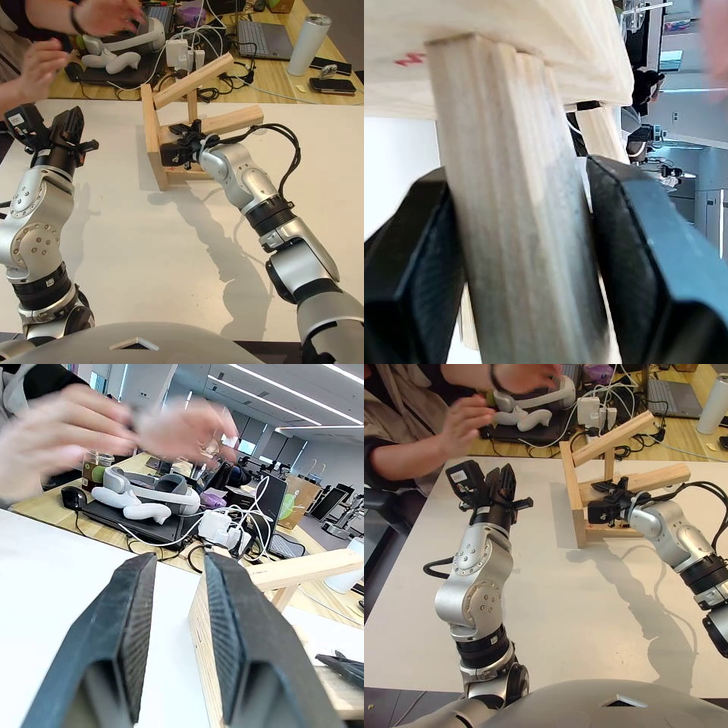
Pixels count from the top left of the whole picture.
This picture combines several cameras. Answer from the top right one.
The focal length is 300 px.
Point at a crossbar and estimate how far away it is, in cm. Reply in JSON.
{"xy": [515, 217], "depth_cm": 6.3}
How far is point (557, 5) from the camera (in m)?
0.062
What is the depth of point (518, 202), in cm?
6.3
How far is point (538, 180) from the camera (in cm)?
6.6
